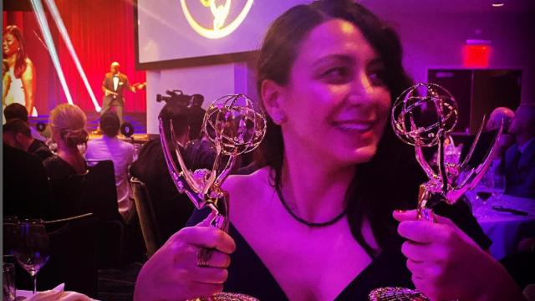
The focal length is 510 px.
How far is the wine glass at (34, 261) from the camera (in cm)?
122.9
